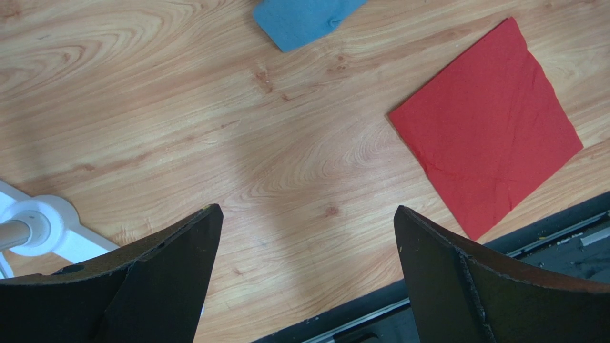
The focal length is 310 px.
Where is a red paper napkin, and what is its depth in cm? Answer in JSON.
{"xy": [483, 125], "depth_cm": 38.4}
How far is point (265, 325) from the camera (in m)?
0.37
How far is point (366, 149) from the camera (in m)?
0.37
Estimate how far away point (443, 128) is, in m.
0.38
